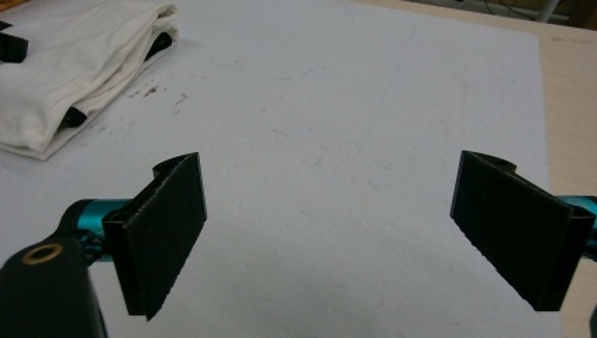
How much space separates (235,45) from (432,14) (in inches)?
9.58

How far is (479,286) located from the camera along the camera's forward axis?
155 mm

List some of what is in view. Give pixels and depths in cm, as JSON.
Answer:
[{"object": "cloth", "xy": [71, 69], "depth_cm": 25.6}]

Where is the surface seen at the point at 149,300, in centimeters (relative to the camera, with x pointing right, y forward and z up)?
(-3.4, 7.0, -3.0)

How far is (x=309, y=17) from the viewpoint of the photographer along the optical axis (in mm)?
368

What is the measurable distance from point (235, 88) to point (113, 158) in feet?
0.374

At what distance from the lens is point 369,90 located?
0.267 meters

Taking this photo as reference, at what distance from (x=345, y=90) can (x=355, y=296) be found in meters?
0.175

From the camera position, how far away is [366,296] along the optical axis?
5.99 inches

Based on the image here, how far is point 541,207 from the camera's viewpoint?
2.76 inches

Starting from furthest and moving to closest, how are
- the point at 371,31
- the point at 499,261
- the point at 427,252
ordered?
the point at 371,31, the point at 427,252, the point at 499,261

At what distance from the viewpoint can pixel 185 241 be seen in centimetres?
8.8

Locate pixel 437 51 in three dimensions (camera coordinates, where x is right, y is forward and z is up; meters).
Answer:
(0.142, 0.312, 0.120)

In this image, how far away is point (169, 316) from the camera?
0.147 metres

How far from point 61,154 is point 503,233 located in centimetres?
26.7

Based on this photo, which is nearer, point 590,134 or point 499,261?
point 499,261

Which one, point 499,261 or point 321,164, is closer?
point 499,261

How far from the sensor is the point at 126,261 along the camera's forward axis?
65 millimetres
